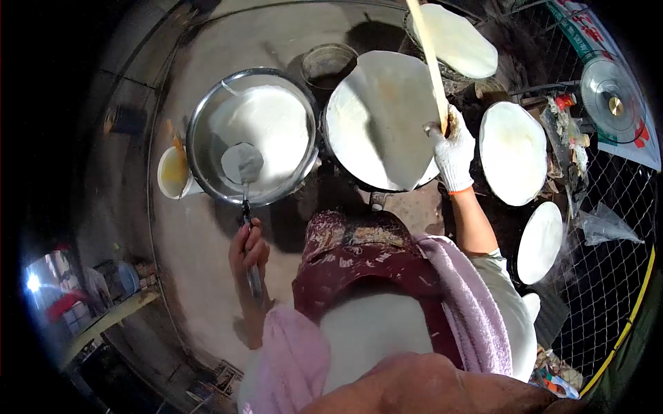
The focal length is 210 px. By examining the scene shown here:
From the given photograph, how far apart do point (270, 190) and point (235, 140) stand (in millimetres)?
248

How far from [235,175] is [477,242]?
0.52 metres

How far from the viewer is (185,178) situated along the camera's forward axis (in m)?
0.74

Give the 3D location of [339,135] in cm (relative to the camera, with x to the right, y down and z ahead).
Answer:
(-2.3, -23.3, 55.3)

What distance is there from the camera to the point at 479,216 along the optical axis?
34.2 cm

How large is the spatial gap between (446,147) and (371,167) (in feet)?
0.91

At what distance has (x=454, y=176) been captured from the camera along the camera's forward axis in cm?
32.2

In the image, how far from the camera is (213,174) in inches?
28.19

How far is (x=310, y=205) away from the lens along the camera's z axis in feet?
4.34

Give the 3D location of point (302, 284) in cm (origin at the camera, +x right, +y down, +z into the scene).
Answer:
(-7.5, 10.6, 33.4)

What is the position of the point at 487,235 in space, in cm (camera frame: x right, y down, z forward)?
(26.9, 2.9, 34.5)

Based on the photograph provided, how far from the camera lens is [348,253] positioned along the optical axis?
1.310 ft

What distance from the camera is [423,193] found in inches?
54.24

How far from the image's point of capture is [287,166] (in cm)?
75.0

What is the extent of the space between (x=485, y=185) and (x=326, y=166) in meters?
0.98

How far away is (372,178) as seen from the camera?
22.80 inches
